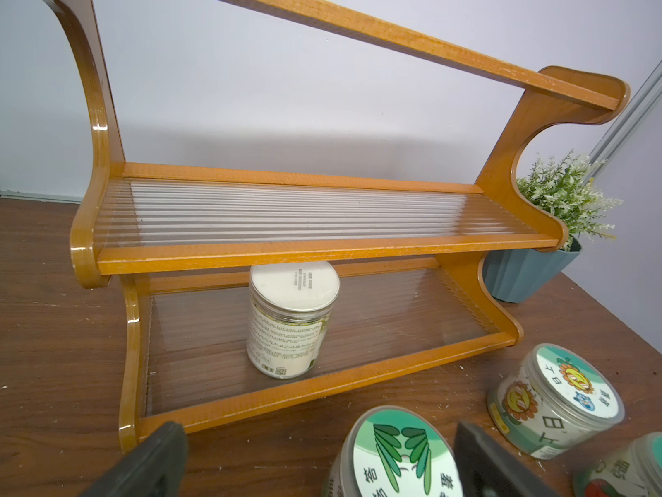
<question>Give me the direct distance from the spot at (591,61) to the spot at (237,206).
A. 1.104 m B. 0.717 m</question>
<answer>B.</answer>
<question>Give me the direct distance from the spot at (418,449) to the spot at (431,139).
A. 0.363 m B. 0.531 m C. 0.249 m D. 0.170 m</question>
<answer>B.</answer>
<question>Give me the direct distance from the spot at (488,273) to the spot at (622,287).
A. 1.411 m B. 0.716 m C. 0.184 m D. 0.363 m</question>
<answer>D.</answer>
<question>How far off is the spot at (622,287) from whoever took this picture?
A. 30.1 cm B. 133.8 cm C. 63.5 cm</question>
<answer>C.</answer>
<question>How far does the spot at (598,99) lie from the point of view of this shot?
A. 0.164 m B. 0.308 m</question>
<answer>B.</answer>
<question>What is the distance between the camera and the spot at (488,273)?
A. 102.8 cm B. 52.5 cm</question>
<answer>B.</answer>
